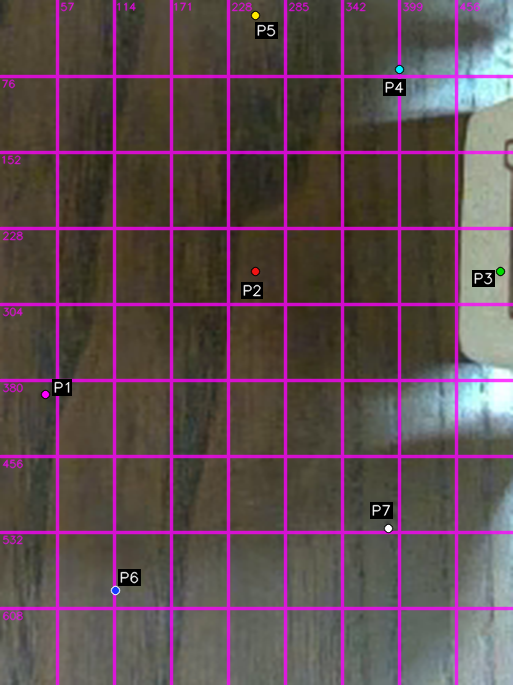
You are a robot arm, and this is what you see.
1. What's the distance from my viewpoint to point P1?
around 9.0 centimetres
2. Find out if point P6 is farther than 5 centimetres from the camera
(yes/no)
yes
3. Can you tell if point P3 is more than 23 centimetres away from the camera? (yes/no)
no
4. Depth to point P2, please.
around 9.5 centimetres
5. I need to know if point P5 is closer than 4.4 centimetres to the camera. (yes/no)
no
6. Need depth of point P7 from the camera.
around 10.2 centimetres
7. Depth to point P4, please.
around 9.9 centimetres
